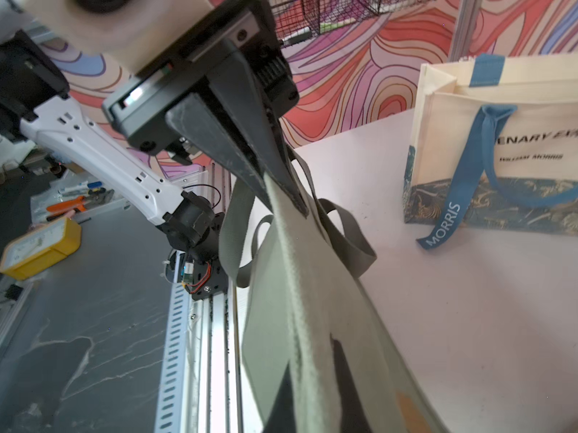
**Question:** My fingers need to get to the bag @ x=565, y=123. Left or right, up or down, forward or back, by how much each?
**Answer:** right: 32.3 centimetres, up: 4.7 centimetres and forward: 27.8 centimetres

